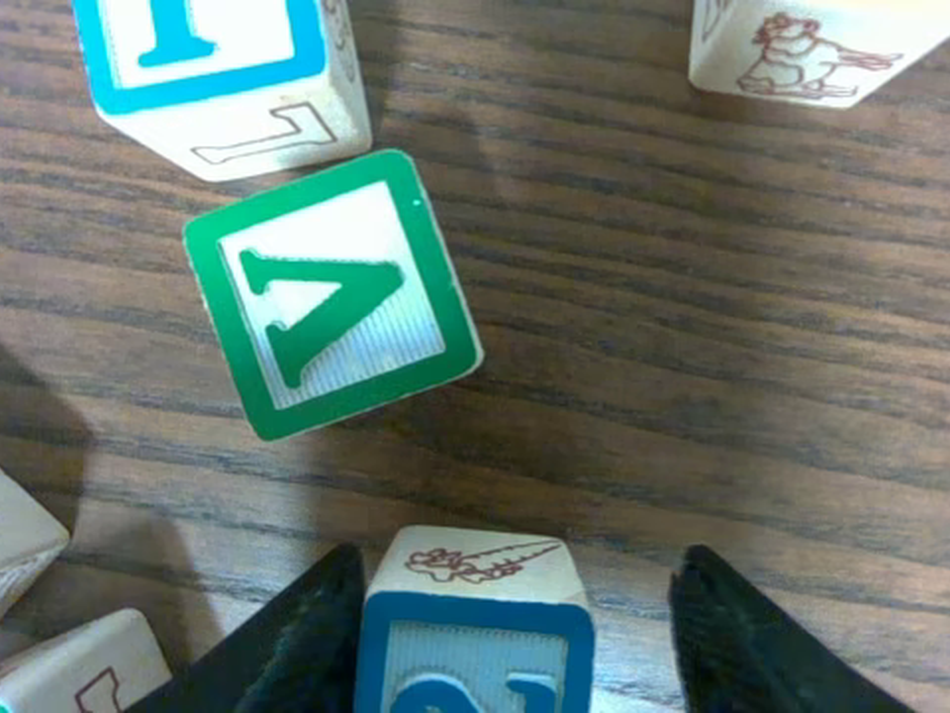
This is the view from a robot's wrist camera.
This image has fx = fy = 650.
Operator: Which way, right or left in the image, would the cube at pixel column 319, row 258 be shoved if the cream fish block at pixel column 812, row 52 were pushed straight into it?
Robot: left
Operator: In a coordinate system for this image where y increases upward, would the cube at pixel column 319, row 258 get a higher y value than the cream fish block at pixel column 812, row 52?
Robot: no
Operator: If someone looks at a mirrored copy of this photo, which side, right or left, should they search for the cream fish block at pixel column 812, row 52?
Robot: left
